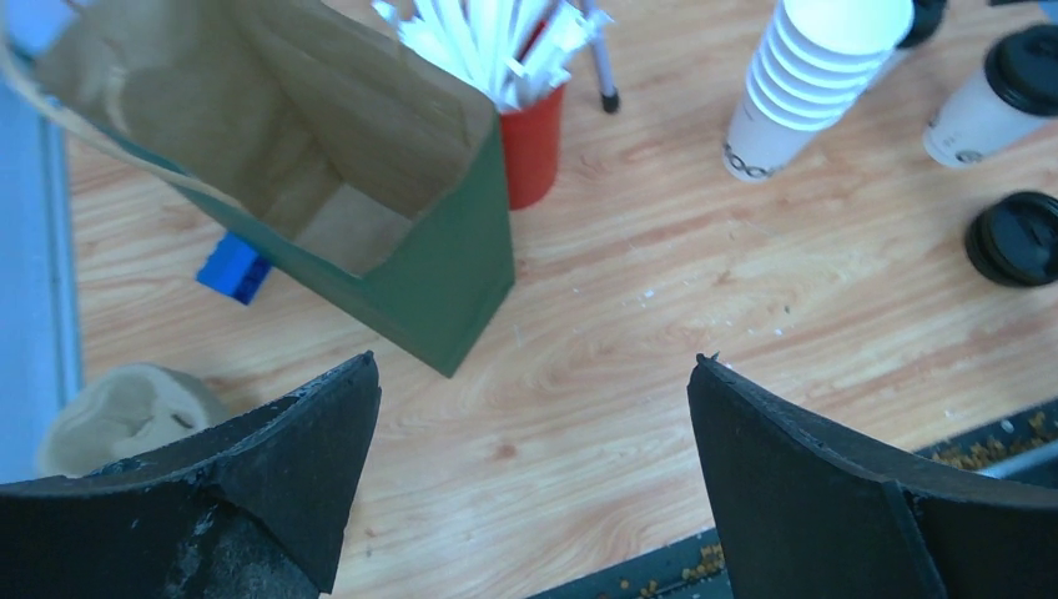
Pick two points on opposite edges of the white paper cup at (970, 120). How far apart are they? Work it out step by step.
True size ≈ 6.9 cm
Edges: (947, 100), (1003, 148)
Apparent size = √((1003 − 947)² + (148 − 100)²) = 74 px
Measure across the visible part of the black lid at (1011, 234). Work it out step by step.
True size ≈ 8.8 cm
Edges: (1011, 195), (1011, 286)
Apparent size = 286 − 195 = 91 px
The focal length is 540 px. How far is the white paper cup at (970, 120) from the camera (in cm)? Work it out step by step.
Depth = focal length × true size ÷ apparent size = 540 × 6.9 ÷ 74 = 50.4 cm
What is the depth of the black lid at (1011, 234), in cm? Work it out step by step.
Depth = focal length × true size ÷ apparent size = 540 × 8.8 ÷ 91 = 52.2 cm
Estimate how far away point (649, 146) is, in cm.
56.9
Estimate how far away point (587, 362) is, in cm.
49.7
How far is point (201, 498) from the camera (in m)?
0.069
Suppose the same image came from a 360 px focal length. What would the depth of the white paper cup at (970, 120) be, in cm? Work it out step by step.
Depth = focal length × true size ÷ apparent size = 360 × 6.9 ÷ 74 = 33.6 cm
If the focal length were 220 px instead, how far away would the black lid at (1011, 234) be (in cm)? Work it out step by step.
Depth = focal length × true size ÷ apparent size = 220 × 8.8 ÷ 91 = 21.3 cm
